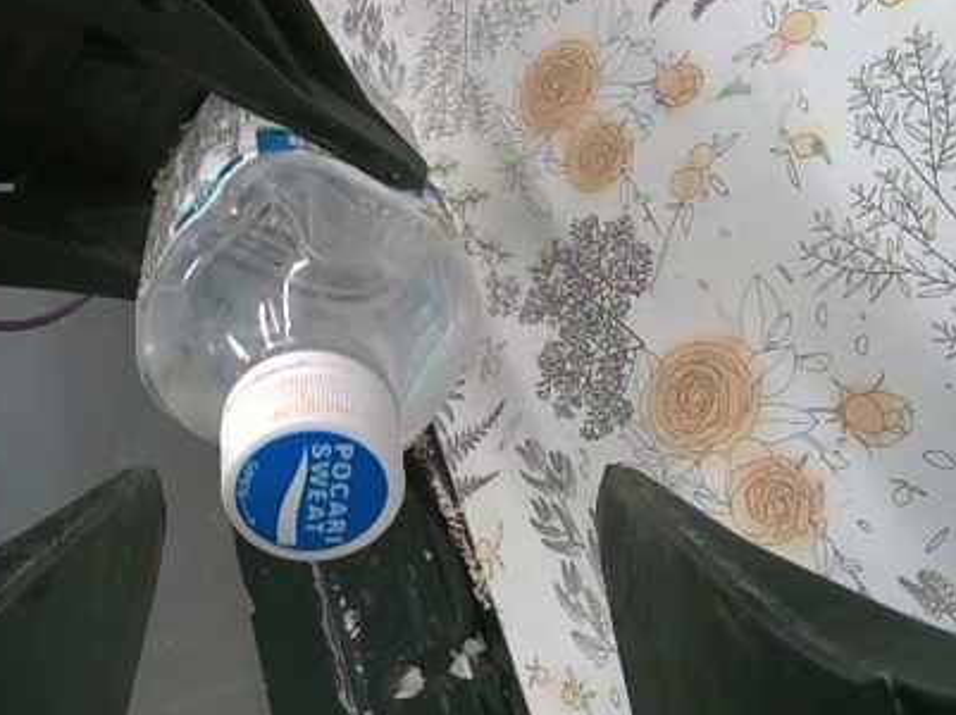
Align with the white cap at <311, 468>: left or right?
Left
